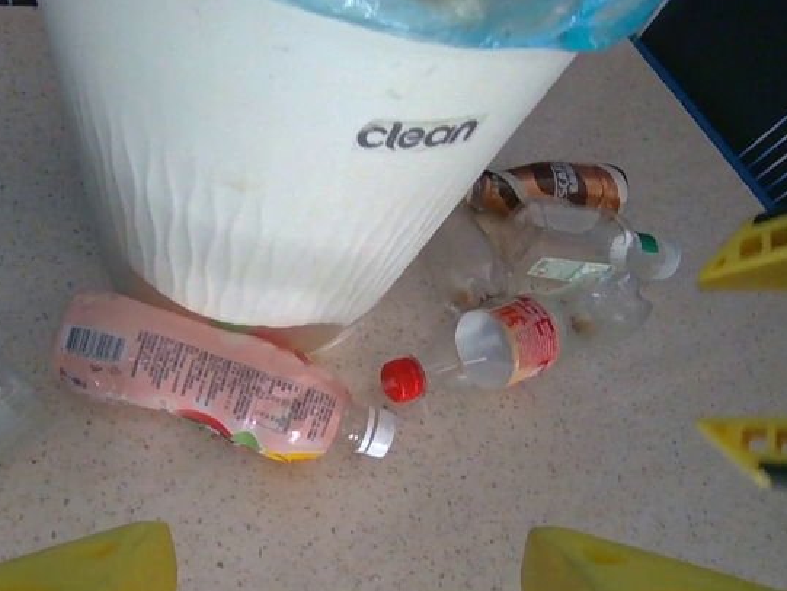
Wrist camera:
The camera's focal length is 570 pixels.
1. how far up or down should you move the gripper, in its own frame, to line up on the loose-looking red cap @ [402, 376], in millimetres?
The gripper's vertical error to the loose-looking red cap @ [402, 376], expressed in its own frame, is 116mm down.
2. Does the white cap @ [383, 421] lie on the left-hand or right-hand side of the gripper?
To grasp the white cap @ [383, 421], the jaws have to slide right.
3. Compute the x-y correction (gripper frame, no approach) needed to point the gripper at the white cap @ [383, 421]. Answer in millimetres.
To line the gripper up with the white cap @ [383, 421] in its own frame, it should move 22mm right and 128mm down.
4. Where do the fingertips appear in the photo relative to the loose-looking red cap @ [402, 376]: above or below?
The fingertips appear below the loose-looking red cap @ [402, 376] in the photo.
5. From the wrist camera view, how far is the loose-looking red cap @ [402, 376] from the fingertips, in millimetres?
Straight-line range from the fingertips to the loose-looking red cap @ [402, 376]: 289mm.
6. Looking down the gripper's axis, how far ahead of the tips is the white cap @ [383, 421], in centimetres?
Depth-wise, along the approach, the white cap @ [383, 421] lies in front of the fingers by 22.6cm.
